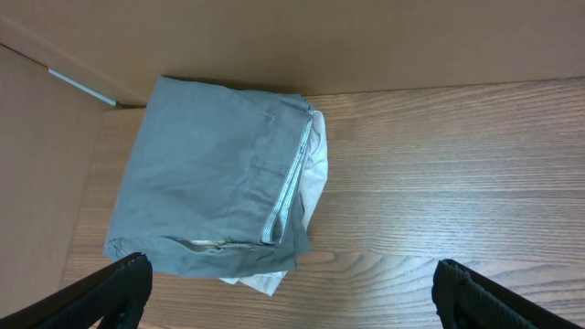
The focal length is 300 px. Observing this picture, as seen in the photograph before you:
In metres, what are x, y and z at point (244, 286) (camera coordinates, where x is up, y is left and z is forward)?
(-0.179, 0.073, 0.438)

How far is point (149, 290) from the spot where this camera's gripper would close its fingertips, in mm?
47

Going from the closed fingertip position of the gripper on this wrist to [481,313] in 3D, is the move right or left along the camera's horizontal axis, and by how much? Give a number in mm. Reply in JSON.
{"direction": "right", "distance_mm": 47}

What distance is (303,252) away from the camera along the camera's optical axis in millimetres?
432

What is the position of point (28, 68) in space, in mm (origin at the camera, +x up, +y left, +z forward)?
(150, 413, 458)

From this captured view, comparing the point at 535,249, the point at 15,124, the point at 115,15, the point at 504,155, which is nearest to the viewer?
the point at 115,15

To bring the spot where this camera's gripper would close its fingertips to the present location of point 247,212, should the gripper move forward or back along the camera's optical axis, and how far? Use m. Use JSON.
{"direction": "forward", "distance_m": 0.255}

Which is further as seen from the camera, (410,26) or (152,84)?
(152,84)

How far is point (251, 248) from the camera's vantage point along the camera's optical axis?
353 millimetres

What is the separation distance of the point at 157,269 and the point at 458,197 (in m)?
0.42

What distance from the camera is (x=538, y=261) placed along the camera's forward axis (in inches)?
14.40

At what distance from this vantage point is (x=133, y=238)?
1.226 feet

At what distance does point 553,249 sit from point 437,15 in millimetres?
318

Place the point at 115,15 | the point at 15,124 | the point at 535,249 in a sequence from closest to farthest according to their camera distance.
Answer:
the point at 115,15 < the point at 535,249 < the point at 15,124

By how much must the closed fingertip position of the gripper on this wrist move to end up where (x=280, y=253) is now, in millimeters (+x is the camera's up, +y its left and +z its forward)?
(-81, 17, 291)

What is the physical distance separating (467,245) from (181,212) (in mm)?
373

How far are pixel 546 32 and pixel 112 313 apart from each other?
45.6 centimetres

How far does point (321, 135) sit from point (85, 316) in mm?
391

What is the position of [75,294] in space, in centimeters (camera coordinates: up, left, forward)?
(-2.9, 4.9, 6.5)

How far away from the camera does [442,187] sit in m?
0.42

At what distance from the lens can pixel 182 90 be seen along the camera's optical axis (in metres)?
0.42

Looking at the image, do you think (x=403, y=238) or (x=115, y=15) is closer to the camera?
(x=115, y=15)

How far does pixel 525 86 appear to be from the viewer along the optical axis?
16.93 inches

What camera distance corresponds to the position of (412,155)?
438 mm

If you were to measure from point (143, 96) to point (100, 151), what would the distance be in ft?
0.50

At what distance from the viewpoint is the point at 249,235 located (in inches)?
13.26

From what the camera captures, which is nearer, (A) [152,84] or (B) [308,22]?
(B) [308,22]
